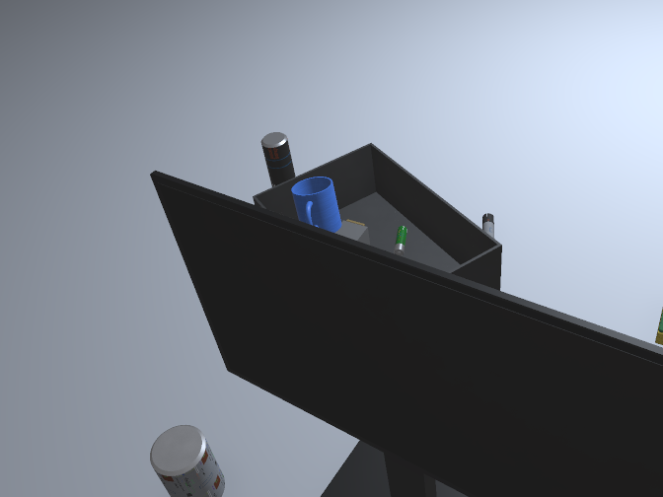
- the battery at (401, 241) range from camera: 1.23 m
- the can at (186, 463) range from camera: 0.85 m
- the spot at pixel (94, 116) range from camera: 1.80 m
